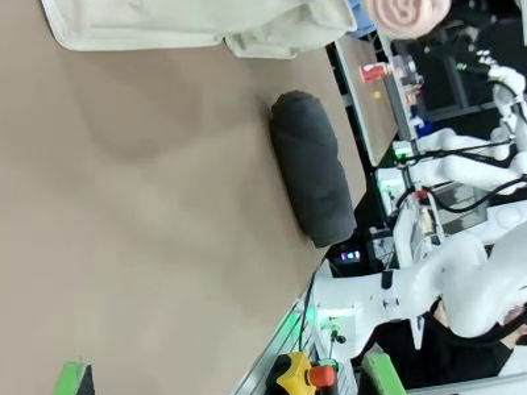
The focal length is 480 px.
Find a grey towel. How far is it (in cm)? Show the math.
Location: (314, 166)
Opposite edges: (288, 93), (335, 244)
Apparent size = √((335 − 288)² + (244 − 93)²) = 158 px
Actual size ≈ 21.2 cm
Distance = focal length × actual size / apparent size = 480 × 21.2 / 158 = 64.4 cm
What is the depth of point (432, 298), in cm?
92.7
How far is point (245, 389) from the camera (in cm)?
73.2
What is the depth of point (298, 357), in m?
0.817
